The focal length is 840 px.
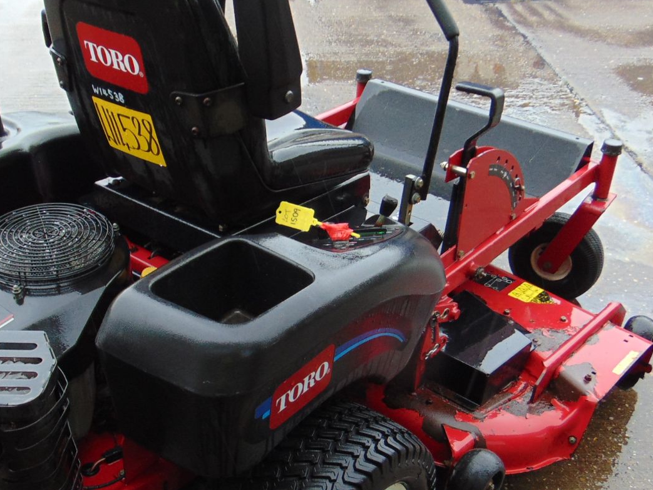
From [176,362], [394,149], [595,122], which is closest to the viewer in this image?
[176,362]

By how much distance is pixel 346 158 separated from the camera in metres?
2.36

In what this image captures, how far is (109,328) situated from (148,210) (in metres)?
0.64

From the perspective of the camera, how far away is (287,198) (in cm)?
221

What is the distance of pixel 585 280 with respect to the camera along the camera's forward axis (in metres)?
3.45

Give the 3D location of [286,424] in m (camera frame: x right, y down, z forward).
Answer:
(-0.08, 0.38, 1.75)

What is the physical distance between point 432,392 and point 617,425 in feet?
2.42

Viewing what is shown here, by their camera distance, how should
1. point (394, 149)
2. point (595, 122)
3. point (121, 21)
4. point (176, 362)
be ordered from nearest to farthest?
point (176, 362) → point (121, 21) → point (394, 149) → point (595, 122)

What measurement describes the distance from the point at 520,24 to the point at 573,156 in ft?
10.9

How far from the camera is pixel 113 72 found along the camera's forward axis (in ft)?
6.52

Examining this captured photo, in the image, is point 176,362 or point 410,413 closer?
point 176,362

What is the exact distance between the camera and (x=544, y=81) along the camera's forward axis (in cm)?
543

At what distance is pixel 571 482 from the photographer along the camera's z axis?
2735 millimetres

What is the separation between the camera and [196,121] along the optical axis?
1.90 meters

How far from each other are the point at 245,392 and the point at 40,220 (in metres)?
0.86

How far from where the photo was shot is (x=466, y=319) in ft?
9.28

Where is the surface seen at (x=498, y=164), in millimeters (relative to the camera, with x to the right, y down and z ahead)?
(522, -244, 2660)

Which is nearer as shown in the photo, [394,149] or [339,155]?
[339,155]

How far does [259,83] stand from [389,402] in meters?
1.08

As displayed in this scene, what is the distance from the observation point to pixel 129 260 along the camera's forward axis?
2.06 metres

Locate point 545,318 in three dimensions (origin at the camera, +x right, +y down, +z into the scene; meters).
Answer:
(0.76, 0.26, 3.00)

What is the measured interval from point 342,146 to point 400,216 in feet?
0.90
